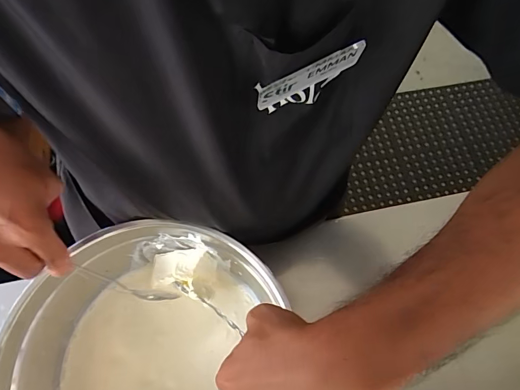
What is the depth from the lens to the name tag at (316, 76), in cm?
25.1
